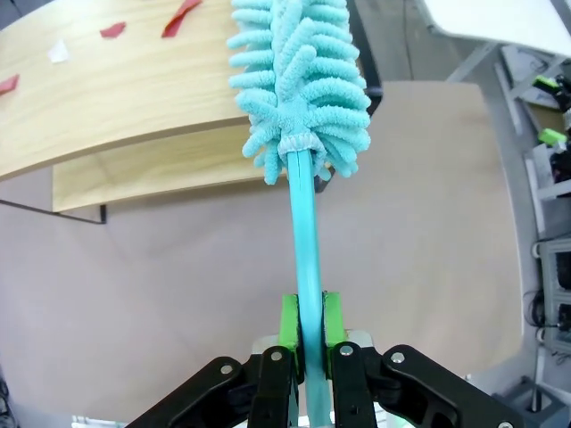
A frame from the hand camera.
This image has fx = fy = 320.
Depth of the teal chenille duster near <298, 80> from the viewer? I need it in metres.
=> Approximately 0.121 m
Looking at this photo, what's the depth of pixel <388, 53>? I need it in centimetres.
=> Approximately 153.3 cm
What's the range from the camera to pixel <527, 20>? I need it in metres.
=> Approximately 0.639 m
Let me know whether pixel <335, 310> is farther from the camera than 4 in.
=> Yes
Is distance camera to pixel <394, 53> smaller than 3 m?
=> Yes
